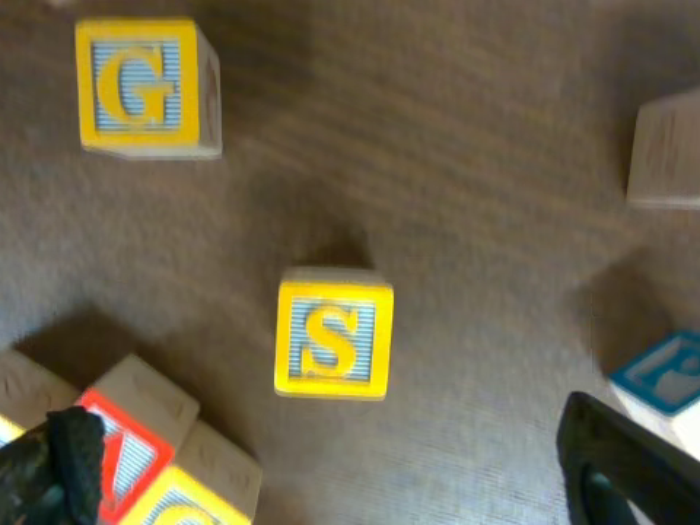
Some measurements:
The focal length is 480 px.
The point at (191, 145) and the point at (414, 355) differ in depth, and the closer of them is the point at (191, 145).
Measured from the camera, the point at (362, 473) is 165 mm away.
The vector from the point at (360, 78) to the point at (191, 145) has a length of 61 mm.
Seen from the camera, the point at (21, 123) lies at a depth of 143 mm.
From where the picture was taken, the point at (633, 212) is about 161 mm away.
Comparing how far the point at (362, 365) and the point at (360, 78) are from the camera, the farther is the point at (360, 78).
